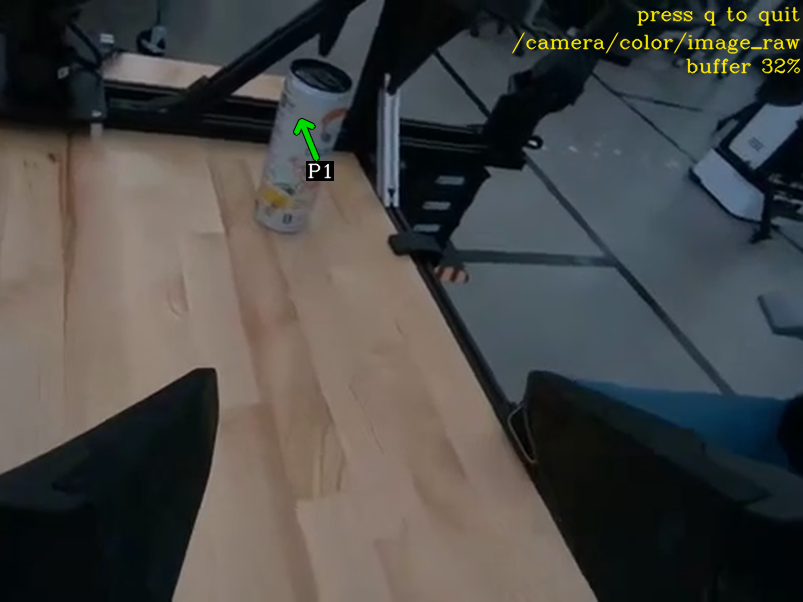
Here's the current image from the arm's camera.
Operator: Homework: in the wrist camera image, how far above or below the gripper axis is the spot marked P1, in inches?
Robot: up by 1.8
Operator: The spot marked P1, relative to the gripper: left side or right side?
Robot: left
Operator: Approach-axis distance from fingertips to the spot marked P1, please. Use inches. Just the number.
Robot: 15.3
